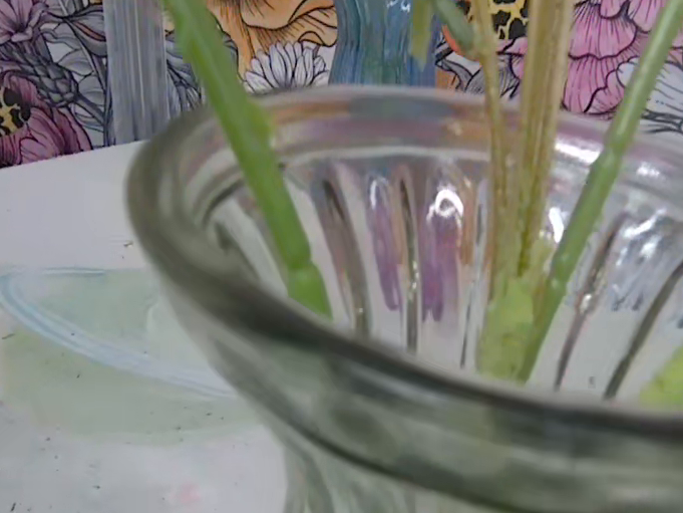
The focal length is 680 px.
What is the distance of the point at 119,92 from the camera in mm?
810

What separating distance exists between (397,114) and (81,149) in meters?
0.731

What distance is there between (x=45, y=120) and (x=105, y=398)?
444 millimetres

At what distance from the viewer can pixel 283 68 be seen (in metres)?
0.715

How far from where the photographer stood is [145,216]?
0.073 meters

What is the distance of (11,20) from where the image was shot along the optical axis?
0.712 m

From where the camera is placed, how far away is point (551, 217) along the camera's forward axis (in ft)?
0.388

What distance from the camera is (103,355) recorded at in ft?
1.409

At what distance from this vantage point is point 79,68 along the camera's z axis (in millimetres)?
777

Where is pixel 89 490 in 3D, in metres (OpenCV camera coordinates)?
(-0.116, 0.106, 0.334)

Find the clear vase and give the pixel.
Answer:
(518, 437)

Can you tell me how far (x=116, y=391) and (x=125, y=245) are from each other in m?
0.178

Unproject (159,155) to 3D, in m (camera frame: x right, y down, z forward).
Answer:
(-0.021, -0.011, 0.089)

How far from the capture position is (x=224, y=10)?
74.3cm
